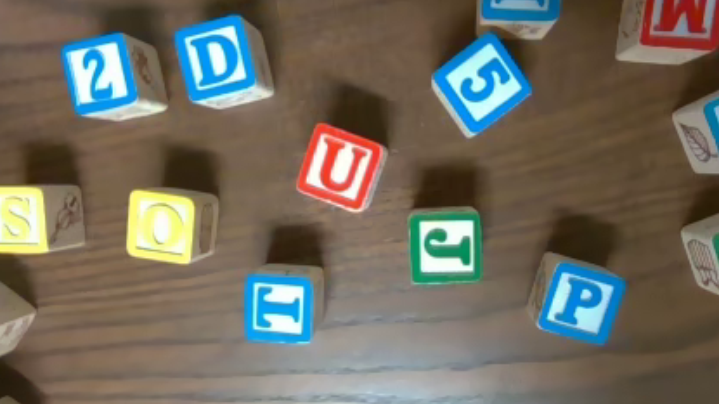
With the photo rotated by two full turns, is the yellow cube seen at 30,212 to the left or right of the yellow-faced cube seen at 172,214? left
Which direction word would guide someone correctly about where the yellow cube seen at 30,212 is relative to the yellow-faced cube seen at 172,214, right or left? left
